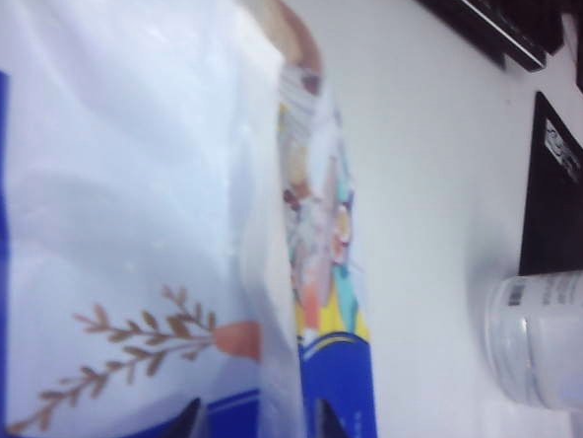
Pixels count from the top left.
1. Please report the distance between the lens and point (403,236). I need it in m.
It's roughly 0.249 m from the lens.
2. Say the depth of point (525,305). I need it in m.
Somewhere near 0.267 m.
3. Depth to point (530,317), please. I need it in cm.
Its depth is about 26.1 cm.
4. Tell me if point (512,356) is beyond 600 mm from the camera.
Nope
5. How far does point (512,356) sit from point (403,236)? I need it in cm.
That's roughly 10.1 cm.
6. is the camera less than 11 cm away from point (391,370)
Nope
